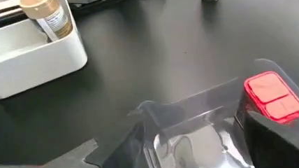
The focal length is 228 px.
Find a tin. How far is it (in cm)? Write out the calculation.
Position in the image: (274, 97)
Endpoints: (254, 75), (292, 120)
Span in pixels = √((292 - 254)² + (120 - 75)²) = 59 px
Real span ≈ 7.0 cm
Depth = focal length · real span / span in pixels = 228 · 7.0 / 59 = 27.1 cm
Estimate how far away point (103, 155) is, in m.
0.063
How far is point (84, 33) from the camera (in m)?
0.522
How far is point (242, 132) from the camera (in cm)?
34.4
